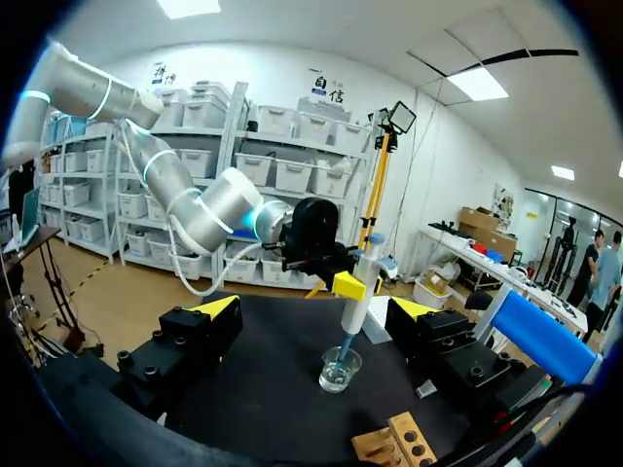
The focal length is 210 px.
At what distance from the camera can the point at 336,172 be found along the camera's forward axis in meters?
1.57

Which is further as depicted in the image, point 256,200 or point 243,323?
point 243,323

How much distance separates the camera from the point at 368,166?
1.65 meters

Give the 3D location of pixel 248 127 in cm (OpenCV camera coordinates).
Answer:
(-58.8, -87.0, 158.6)

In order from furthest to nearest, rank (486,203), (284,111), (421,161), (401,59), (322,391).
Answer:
1. (486,203)
2. (421,161)
3. (401,59)
4. (284,111)
5. (322,391)

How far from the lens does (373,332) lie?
452 millimetres

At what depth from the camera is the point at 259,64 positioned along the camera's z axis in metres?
1.66

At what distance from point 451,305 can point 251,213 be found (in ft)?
8.46

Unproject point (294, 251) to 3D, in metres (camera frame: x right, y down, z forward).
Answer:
(-0.031, 0.035, 0.298)

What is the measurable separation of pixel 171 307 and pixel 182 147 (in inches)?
60.41

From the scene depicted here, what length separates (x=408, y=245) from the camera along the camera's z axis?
8.757 ft

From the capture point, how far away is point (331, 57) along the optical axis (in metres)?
1.78

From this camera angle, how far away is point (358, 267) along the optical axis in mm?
232

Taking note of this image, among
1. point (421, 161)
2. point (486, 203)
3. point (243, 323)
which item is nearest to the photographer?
point (243, 323)

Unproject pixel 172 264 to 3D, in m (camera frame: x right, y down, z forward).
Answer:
(-1.314, 0.340, 1.535)

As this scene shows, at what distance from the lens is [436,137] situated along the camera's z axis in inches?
92.00

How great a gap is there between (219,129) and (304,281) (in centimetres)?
152.1

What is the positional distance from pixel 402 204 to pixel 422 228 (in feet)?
1.33

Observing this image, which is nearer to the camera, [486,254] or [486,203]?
[486,254]

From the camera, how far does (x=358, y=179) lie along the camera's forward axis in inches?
82.07

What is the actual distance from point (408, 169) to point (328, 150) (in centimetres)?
131.4

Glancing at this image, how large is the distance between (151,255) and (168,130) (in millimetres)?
1235

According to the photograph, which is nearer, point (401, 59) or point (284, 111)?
point (284, 111)
